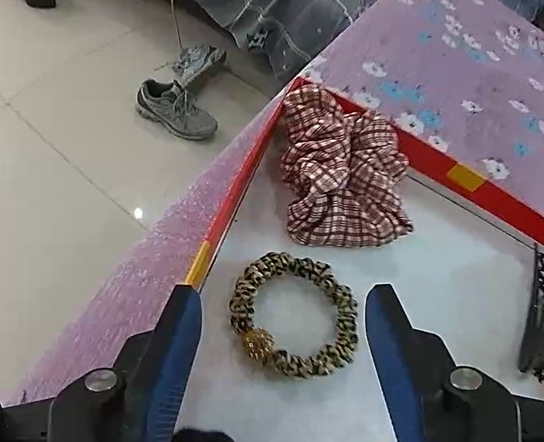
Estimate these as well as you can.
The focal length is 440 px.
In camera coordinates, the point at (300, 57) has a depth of 123.7 centimeters.
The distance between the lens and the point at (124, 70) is 129.5 centimeters.
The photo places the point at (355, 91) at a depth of 30.6 centimeters.
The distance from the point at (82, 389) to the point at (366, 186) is 17.5 centimeters.
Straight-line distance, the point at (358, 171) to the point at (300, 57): 111.8 centimeters.
